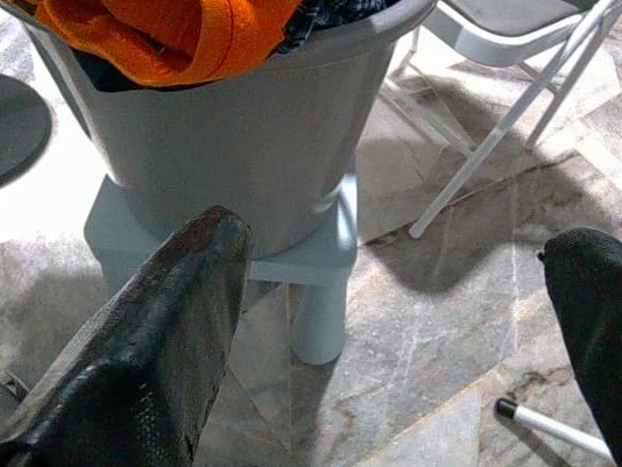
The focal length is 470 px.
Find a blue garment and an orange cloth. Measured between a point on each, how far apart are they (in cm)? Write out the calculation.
Blue garment: pixel (329, 7), depth ≈ 25.9 cm
Orange cloth: pixel (176, 16), depth ≈ 18.1 cm
Gap across the image ≈ 6.7 cm
Depth gap = 25.9 - 18.1 = 7.8 cm
Total distance = sqrt(gap across the image^2 + depth gap^2) = sqrt(6.7^2 + 7.8^2) = 10.3 cm
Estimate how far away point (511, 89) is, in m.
1.185
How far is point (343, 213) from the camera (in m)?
0.570
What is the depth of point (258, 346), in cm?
74.8
